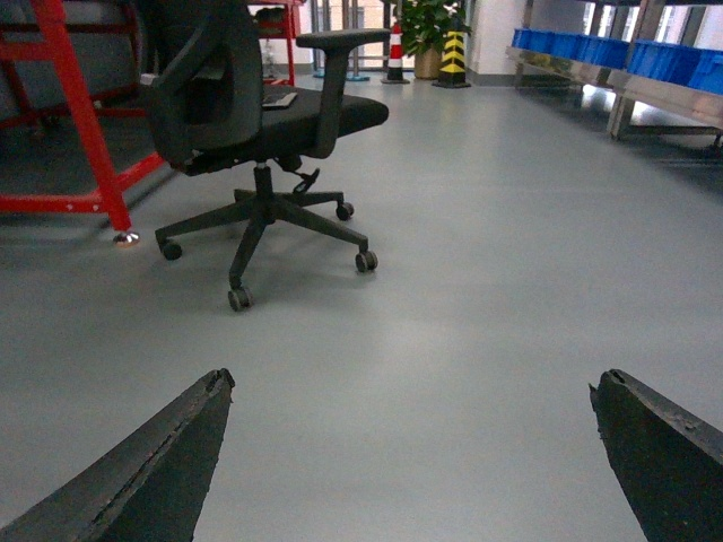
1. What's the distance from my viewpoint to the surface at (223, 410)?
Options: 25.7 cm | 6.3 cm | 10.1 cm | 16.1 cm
10.1 cm
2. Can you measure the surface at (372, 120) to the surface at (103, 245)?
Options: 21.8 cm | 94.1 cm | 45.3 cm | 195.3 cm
94.1 cm
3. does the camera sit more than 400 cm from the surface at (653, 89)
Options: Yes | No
No
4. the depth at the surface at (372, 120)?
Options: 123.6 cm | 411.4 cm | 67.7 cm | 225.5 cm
123.6 cm
